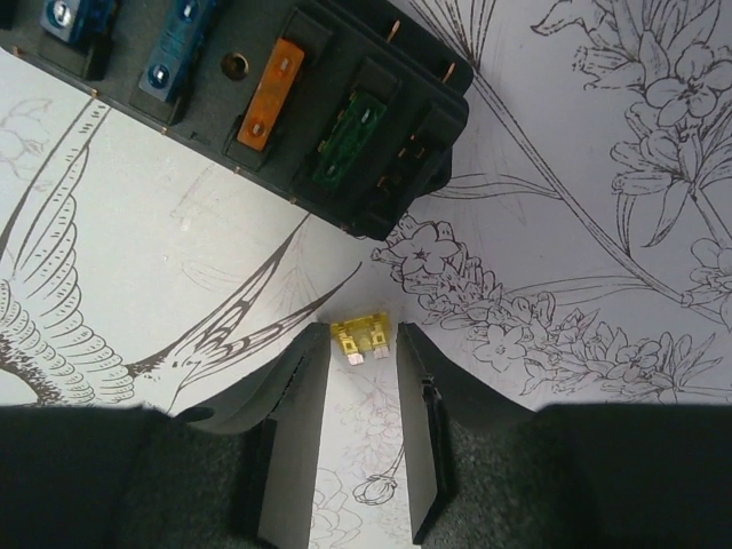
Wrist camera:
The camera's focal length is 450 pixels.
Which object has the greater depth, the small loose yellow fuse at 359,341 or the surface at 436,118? small loose yellow fuse at 359,341
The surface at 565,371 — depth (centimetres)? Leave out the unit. 17.3
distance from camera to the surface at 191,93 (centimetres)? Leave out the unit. 8.3
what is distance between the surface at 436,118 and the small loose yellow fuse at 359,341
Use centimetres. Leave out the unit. 8.4
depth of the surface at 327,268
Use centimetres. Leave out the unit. 13.9
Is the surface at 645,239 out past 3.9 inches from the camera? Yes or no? Yes.
